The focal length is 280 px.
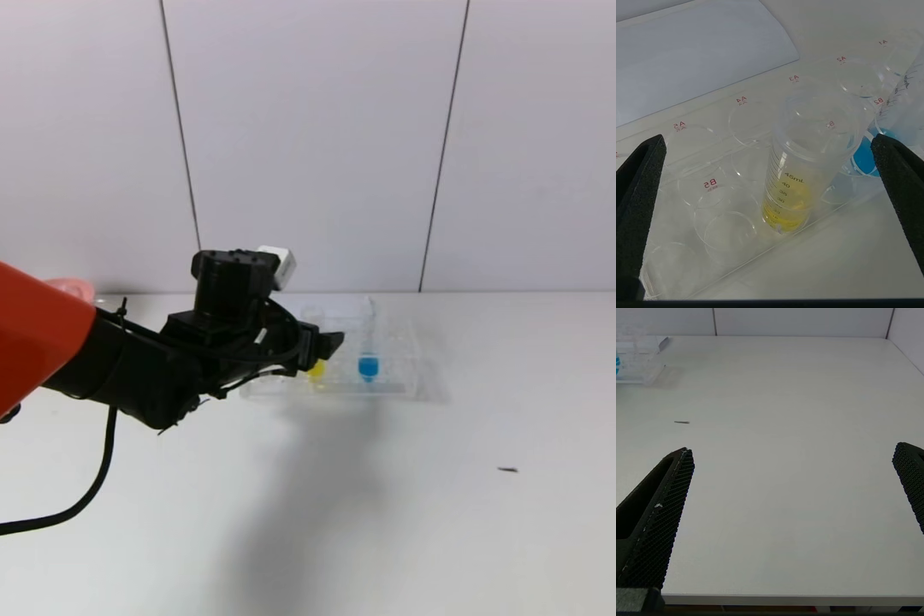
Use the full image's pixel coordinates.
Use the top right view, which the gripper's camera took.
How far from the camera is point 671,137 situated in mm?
213

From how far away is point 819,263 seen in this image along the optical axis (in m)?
0.194

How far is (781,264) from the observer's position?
7.45 inches

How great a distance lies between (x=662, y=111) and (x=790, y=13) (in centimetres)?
17.7

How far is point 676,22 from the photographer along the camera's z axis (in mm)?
264

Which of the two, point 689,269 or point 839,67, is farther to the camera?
point 839,67

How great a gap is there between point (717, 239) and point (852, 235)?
3.85 inches

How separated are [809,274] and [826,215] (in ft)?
0.142

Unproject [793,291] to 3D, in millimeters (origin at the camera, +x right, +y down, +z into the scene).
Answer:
(15, 91, 183)

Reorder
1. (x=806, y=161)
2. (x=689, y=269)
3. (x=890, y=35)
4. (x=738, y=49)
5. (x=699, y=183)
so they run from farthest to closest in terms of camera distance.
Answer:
(x=890, y=35), (x=738, y=49), (x=699, y=183), (x=689, y=269), (x=806, y=161)

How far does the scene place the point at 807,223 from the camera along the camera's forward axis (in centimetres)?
20.3

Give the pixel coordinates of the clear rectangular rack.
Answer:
(682,179)

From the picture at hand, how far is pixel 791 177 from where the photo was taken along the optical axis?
103 mm

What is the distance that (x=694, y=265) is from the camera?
6.95 inches

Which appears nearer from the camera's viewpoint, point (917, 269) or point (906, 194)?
point (906, 194)

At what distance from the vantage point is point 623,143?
0.206 meters

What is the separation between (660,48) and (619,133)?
9.2 cm

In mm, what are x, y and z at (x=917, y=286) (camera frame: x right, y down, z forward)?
(102, 91, 199)
